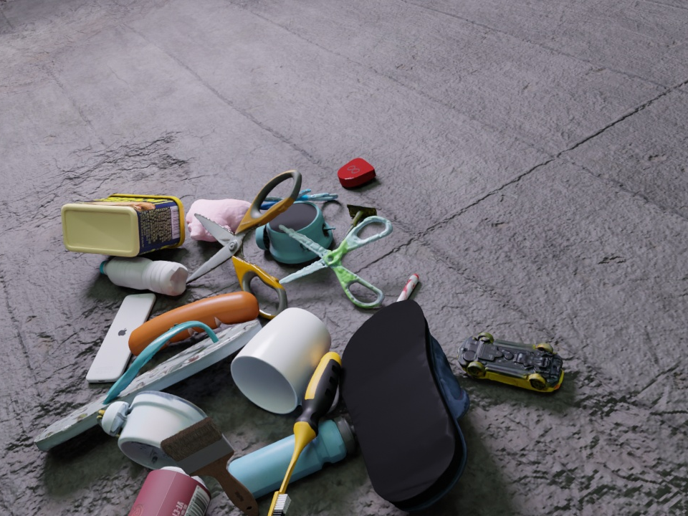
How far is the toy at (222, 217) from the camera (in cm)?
95.0
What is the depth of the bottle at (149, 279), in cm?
89.4
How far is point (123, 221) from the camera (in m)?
0.89
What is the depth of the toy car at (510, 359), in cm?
66.9
